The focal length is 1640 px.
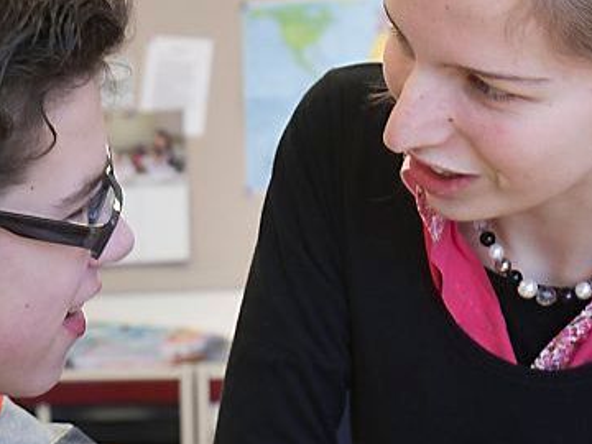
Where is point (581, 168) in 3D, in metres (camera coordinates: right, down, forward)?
(0.22, -0.04, 1.30)

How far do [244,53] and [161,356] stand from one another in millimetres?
931

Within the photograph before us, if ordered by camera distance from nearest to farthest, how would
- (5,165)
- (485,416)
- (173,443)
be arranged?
(5,165) < (485,416) < (173,443)

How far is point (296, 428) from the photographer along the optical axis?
4.71 feet

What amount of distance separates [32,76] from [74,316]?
185 millimetres

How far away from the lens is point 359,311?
1477 millimetres

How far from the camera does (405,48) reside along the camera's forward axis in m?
1.31

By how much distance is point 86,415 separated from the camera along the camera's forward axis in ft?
12.9

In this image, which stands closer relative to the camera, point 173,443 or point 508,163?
point 508,163

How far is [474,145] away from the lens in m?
1.28

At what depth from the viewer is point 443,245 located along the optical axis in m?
1.45

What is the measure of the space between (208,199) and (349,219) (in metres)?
3.06

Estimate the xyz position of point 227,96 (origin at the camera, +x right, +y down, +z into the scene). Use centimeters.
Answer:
(-19, -34, 455)

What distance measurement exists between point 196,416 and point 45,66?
281cm

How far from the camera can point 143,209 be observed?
4579 millimetres

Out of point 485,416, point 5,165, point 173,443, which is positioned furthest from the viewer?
point 173,443

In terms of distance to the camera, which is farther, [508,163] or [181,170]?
[181,170]

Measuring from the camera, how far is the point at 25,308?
3.72 feet

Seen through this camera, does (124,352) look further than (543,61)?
Yes

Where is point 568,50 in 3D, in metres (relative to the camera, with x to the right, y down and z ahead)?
(0.20, -0.13, 1.26)

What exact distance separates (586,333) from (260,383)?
0.28 m

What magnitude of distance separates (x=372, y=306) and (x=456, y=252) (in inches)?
3.4

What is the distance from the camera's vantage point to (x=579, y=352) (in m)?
1.41
